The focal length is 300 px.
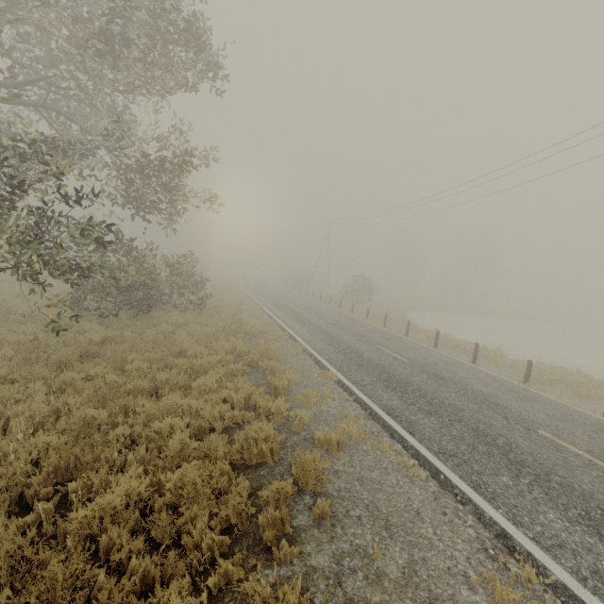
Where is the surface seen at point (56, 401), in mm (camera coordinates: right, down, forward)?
(-5221, 2115, 6414)

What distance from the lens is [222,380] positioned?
8914 millimetres

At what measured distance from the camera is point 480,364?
1457 centimetres

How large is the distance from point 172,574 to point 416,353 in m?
12.6

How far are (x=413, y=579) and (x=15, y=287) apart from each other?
78.5 feet

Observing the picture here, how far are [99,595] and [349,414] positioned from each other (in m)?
5.55

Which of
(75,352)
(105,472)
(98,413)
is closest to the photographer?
(105,472)

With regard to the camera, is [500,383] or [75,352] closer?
[75,352]

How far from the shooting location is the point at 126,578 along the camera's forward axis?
10.4ft

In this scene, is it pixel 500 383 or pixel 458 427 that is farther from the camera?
pixel 500 383

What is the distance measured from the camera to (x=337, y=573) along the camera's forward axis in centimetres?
364

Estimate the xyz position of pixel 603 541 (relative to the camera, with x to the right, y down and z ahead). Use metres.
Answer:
(4.34, 3.44, 4.35)

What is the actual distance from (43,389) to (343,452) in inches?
253

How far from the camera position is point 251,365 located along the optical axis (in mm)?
10453

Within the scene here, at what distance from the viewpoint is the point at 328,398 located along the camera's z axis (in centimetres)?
849

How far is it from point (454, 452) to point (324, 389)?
3870mm

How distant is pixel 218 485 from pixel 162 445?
169cm

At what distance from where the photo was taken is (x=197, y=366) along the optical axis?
8.88 m

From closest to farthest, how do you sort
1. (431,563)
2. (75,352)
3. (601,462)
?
(431,563) → (601,462) → (75,352)

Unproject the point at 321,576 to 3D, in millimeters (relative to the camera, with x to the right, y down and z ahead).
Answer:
(230, 3259, 3590)

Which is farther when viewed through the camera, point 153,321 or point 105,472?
point 153,321

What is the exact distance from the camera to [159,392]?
7.74 meters
